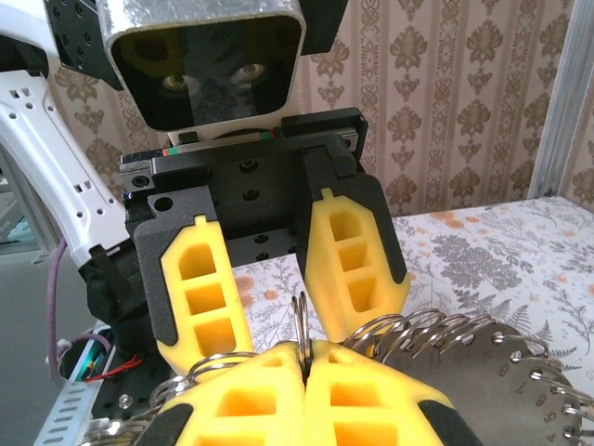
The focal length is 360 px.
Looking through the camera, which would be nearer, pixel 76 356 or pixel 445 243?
pixel 76 356

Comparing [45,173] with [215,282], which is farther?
[45,173]

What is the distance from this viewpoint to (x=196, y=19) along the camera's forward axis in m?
0.074

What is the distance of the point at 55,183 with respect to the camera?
13.85 inches

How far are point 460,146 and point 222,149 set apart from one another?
0.714m

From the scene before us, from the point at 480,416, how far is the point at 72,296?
601 mm

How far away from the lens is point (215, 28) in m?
0.081

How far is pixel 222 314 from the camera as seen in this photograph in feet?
0.352

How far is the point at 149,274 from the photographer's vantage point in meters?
0.108

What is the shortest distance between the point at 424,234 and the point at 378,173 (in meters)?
0.170

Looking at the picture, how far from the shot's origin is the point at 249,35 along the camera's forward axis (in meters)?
0.085

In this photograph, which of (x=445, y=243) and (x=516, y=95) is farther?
(x=516, y=95)

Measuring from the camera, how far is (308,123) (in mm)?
143

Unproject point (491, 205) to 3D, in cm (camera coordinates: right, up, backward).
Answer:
(37.6, 3.3, -70.6)

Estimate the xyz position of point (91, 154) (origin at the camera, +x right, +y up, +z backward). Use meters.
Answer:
(-0.375, 0.122, -0.647)

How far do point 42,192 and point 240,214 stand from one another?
1.035 feet

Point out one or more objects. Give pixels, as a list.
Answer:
- small split ring (302,321)

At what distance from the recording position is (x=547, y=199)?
2.332 ft
